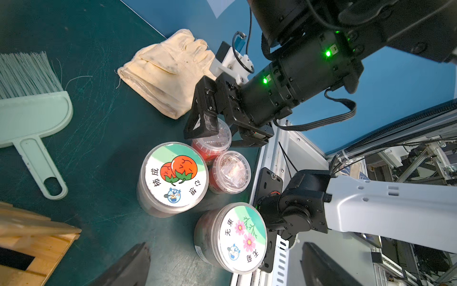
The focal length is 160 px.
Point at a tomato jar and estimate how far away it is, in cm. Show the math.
Position in the image: (172, 186)
Opposite edges: (140, 173), (207, 188)
Size in the image = sqrt((207 - 140)^2 + (188 - 173)^2) = 69 px
Actual size: about 8.0 cm
Depth = focal length * actual size / size in the image = 160 * 8.0 / 69 = 18.6 cm
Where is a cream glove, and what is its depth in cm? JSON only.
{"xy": [165, 68], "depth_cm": 32.7}
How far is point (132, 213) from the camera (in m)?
0.230
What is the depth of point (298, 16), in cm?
14.5
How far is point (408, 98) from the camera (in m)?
0.390
